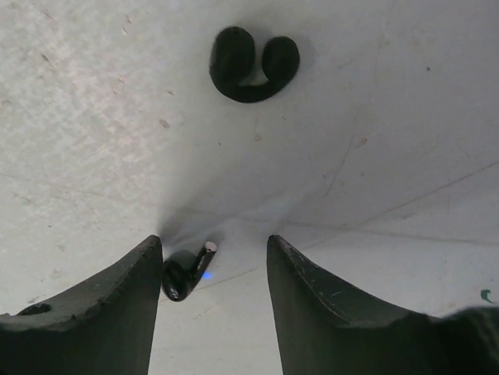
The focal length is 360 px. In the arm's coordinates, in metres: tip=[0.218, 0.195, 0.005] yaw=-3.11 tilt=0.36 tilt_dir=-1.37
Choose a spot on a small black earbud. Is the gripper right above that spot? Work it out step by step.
Small black earbud: at (232, 62)
Where the gripper would land: (213, 238)
Gap right in the picture ≈ 0.008 m
Gap up in the picture ≈ 0.073 m
Picture right, in the arm's axes = (cos(yaw), sin(yaw)) = (cos(-3.11), sin(-3.11)) = (-1.000, -0.032)
Picture up, in the arm's axes = (-sin(yaw), cos(yaw)) = (0.032, -1.000)
Move = gap right × picture right + gap up × picture up = 0.008 × (-1.000, -0.032) + 0.073 × (0.032, -1.000) = (-0.006, -0.073) m
New position = tip + move = (0.218, 0.195) + (-0.006, -0.073) = (0.212, 0.122) m
Length of the move = √((-0.006)² + (-0.073)²) = 0.073 m
Lined up (within 0.02 m)? 0.073 ≥ 0.02, so no
